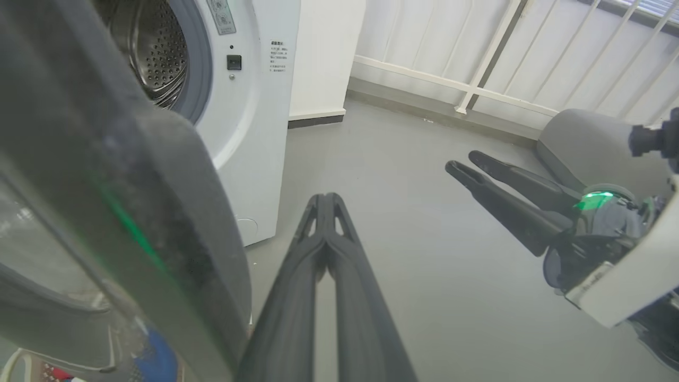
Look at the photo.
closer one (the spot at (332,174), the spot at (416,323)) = spot at (416,323)
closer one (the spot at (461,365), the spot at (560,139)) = spot at (461,365)
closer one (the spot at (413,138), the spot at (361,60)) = spot at (413,138)
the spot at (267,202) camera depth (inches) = 24
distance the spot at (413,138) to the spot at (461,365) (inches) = 43
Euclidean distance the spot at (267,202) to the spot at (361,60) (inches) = 59
